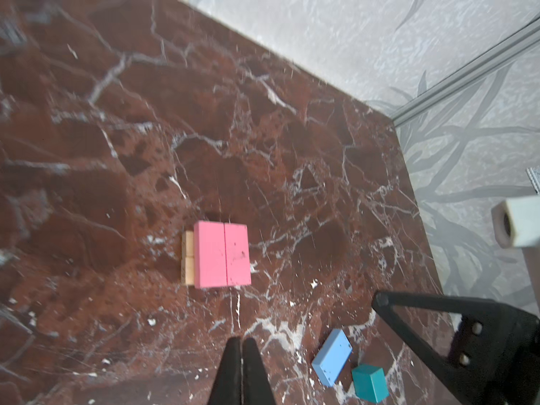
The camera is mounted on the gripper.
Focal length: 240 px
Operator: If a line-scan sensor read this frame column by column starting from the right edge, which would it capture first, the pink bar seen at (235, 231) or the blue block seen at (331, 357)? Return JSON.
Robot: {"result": "the blue block"}
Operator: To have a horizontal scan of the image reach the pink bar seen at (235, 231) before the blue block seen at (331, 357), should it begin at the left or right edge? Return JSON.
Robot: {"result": "left"}
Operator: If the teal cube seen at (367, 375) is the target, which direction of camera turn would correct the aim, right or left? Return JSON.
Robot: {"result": "right"}
